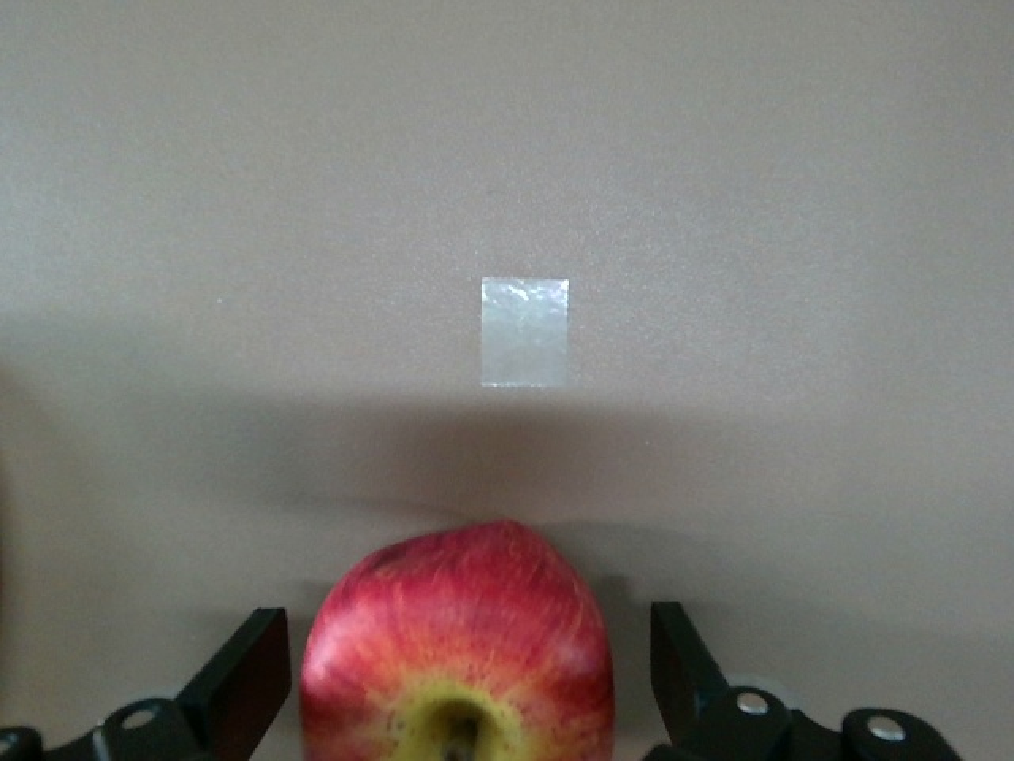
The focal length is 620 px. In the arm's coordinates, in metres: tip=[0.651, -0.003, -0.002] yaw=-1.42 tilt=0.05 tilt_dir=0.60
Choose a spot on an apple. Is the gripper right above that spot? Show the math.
Apple: at (460, 646)
Where the gripper would land: (473, 619)
Offset right in the image ≈ 0.001 m
Offset up in the image ≈ 0.013 m (measured parallel to the ground, though from here the point appears below the landing spot)
Image right, in the arm's axes = (cos(yaw), sin(yaw)) = (cos(-1.42), sin(-1.42)) = (0.150, -0.989)
Image up, in the arm's axes = (-sin(yaw), cos(yaw)) = (0.989, 0.150)
Move = offset right * image right + offset up * image up = 0.001 * (0.150, -0.989) + 0.013 * (0.989, 0.150) = (0.013, 0.001) m
Goal = tip + move = (0.651, -0.003) + (0.013, 0.001) = (0.664, -0.002) m
Length of the move = sqrt(0.013^2 + 0.001^2) = 0.013 m
Lined up (within 0.02 m)? 0.013 < 0.02, so yes
